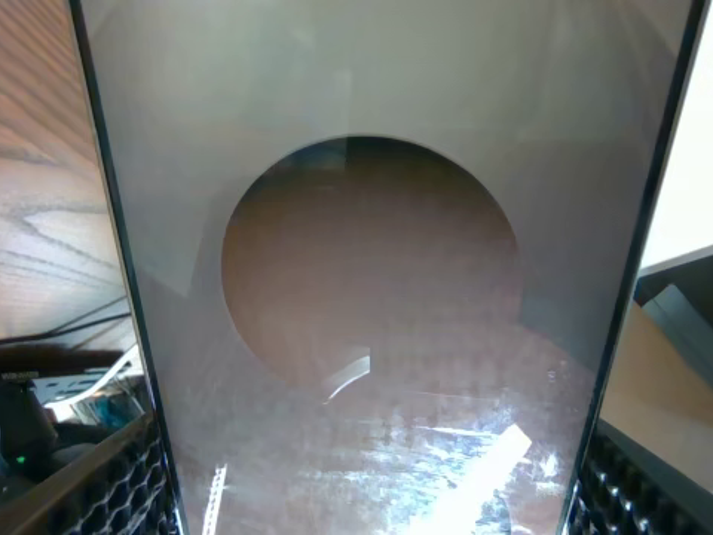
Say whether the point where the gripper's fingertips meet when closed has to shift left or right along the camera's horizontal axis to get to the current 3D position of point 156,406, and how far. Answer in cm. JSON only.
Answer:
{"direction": "left", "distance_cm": 4.1}

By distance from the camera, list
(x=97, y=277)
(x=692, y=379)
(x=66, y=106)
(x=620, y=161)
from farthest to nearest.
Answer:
1. (x=692, y=379)
2. (x=97, y=277)
3. (x=66, y=106)
4. (x=620, y=161)

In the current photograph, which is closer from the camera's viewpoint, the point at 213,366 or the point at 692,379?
the point at 213,366

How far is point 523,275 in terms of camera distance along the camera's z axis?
3.01 inches

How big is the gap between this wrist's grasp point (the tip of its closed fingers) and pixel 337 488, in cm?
1.4

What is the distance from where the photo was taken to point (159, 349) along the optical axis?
0.282ft

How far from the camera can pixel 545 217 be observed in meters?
0.073

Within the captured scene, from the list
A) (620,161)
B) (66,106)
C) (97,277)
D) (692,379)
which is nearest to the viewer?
(620,161)

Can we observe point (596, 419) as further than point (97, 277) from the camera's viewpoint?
No

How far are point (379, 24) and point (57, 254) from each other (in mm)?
406

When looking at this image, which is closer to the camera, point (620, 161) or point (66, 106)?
point (620, 161)

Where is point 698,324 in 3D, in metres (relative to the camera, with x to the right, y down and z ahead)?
(0.704, 0.118, 0.945)

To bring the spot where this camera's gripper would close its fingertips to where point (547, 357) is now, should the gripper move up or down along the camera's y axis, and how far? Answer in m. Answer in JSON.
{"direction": "up", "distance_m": 0.018}

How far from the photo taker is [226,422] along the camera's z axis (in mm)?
92

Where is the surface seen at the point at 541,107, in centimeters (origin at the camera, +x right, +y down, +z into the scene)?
(2.6, -2.3, 6.7)

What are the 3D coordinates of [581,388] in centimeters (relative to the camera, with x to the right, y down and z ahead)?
(3.9, 2.1, 8.1)

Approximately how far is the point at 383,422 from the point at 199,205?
0.165ft

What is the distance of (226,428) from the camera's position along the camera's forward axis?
0.092m

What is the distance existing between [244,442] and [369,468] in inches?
0.97

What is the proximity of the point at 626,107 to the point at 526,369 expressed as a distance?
0.044m

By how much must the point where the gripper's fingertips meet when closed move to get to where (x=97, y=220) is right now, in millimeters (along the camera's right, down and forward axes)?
(-206, -70, 290)

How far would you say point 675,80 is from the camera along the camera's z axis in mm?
63

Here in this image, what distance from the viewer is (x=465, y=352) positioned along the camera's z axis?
0.082 meters

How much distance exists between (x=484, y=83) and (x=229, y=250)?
46mm

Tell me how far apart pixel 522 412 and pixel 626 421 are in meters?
0.999

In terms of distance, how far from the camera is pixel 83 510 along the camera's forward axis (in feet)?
0.216

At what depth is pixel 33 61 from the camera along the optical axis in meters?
0.242
